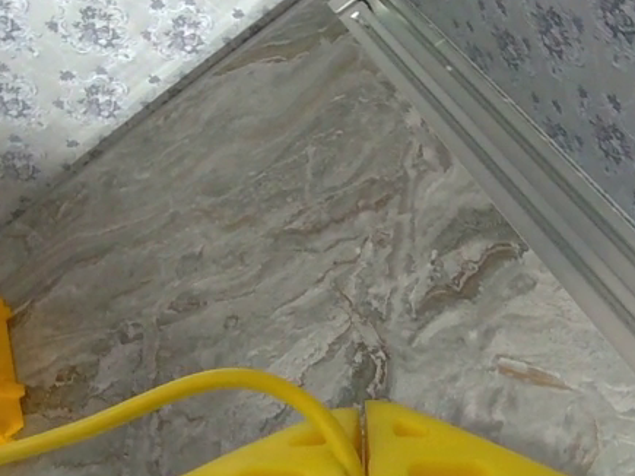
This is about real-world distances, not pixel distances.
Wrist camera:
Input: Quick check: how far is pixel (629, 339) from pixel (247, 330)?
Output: 288 mm
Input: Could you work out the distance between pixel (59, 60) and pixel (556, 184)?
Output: 479 mm
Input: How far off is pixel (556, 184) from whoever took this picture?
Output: 439 mm
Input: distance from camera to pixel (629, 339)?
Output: 369 mm
